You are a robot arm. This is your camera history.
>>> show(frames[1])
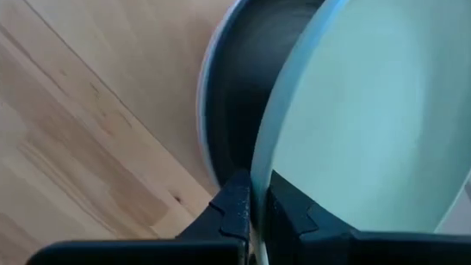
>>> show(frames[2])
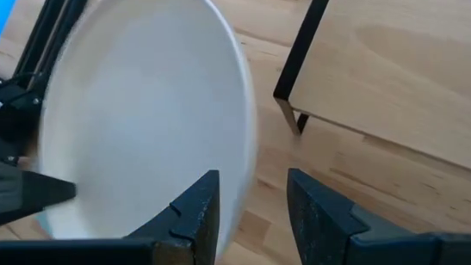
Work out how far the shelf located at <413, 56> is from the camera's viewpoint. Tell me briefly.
Depth: 19.9 cm.
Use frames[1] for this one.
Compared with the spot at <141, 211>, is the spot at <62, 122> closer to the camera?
Yes
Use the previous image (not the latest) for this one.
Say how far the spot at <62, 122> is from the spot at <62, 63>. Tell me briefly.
6.1 cm or so.
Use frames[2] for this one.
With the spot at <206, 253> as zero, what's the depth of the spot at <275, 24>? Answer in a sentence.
The spot at <275, 24> is farther by 32.4 cm.
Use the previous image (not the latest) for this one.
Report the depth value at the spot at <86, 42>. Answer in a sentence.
The depth is 28.8 cm.
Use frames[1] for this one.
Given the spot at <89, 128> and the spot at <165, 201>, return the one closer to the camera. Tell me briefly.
Looks like the spot at <89, 128>.
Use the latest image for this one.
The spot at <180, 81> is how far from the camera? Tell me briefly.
Depth: 17.0 cm.
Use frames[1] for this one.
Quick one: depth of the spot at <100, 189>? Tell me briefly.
Around 30.9 cm.
